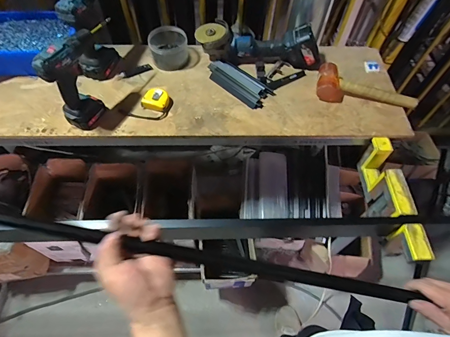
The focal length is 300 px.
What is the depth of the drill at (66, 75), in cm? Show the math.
Edges: (82, 28), (82, 130)
Real span ≈ 25.5 cm
Span in the image = 130 − 28 = 102 px
Depth = focal length × real span / span in the image = 300 × 25.5 / 102 = 75.0 cm
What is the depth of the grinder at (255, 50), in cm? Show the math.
Edges: (196, 41), (317, 46)
Real span ≈ 36.7 cm
Span in the image = √((317 − 196)² + (46 − 41)²) = 121 px
Depth = focal length × real span / span in the image = 300 × 36.7 / 121 = 91.0 cm
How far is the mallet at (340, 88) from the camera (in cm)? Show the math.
Edges: (320, 67), (414, 108)
Real span ≈ 29.2 cm
Span in the image = √((414 − 320)² + (108 − 67)²) = 103 px
Depth = focal length × real span / span in the image = 300 × 29.2 / 103 = 85.0 cm
